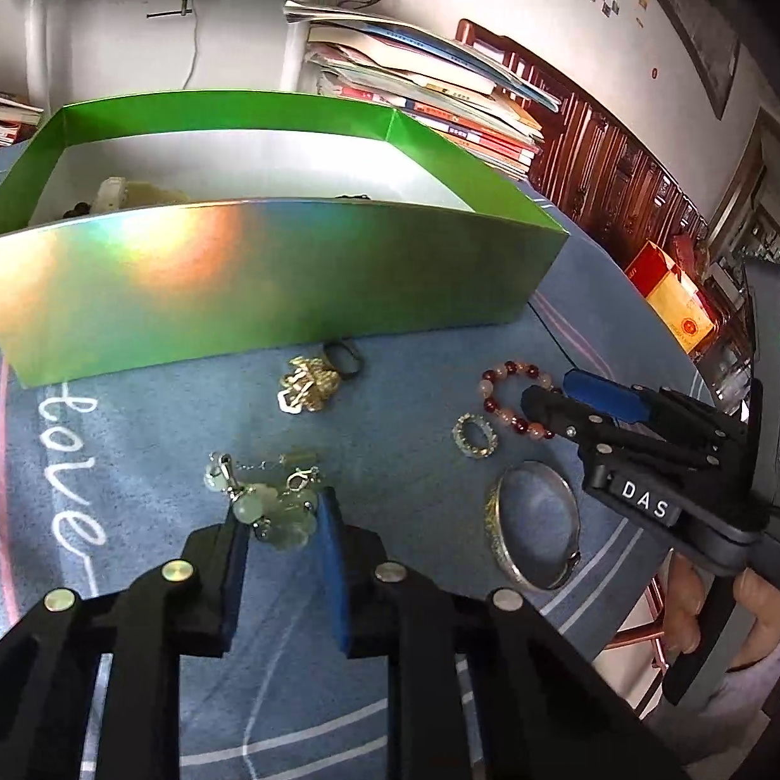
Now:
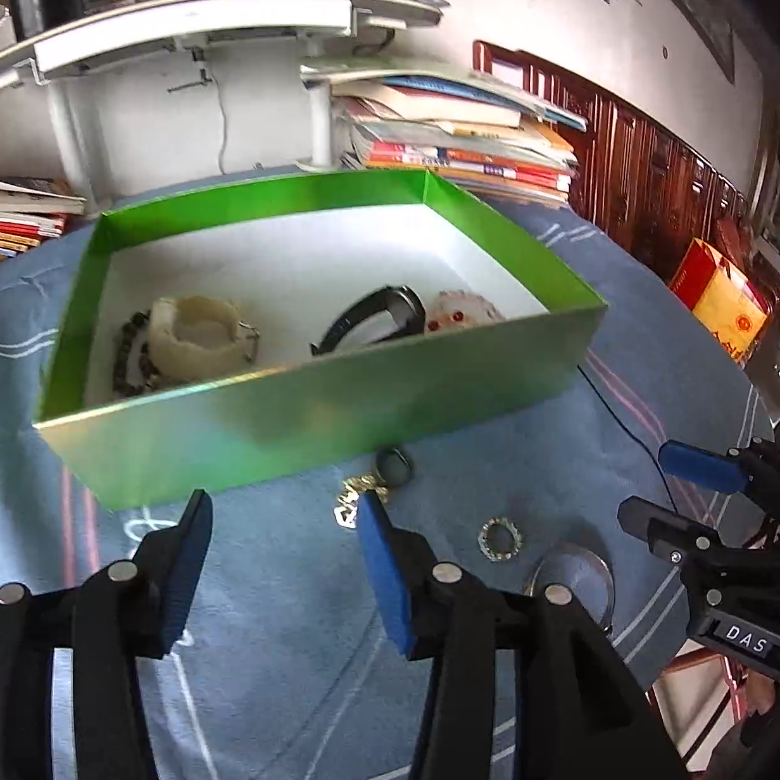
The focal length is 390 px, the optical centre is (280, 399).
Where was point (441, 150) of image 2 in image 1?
[410, 101]
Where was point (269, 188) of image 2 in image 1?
[232, 99]
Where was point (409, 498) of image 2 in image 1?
[359, 394]
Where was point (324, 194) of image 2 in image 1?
[286, 115]
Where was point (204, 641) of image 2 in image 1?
[121, 539]
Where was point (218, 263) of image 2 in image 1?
[172, 168]
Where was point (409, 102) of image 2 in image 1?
[386, 52]
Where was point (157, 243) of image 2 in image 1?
[112, 141]
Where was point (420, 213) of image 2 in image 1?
[381, 149]
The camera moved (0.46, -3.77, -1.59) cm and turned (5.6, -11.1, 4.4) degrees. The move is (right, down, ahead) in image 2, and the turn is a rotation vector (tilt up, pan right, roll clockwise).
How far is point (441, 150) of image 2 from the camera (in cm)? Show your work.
Match in image 1: (410, 101)
Lens distortion: too large to triangulate
Depth by eye ~ 33.4 cm
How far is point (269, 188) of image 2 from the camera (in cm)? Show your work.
Match in image 1: (232, 99)
Lens distortion: too large to triangulate
Depth by eye ~ 26.4 cm
